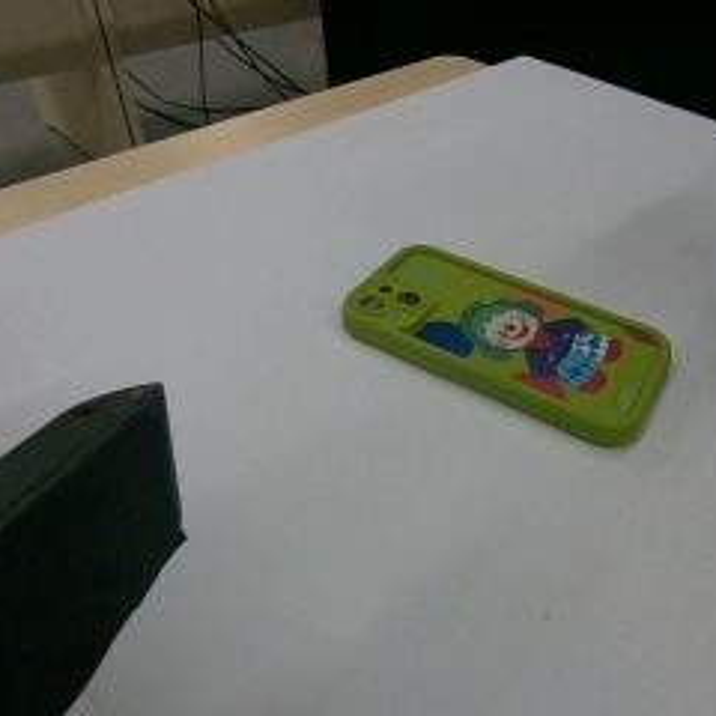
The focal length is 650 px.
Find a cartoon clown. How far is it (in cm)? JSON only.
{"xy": [562, 350], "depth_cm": 30.1}
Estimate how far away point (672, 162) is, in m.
0.480
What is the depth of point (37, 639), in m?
0.062
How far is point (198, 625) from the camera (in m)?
0.207
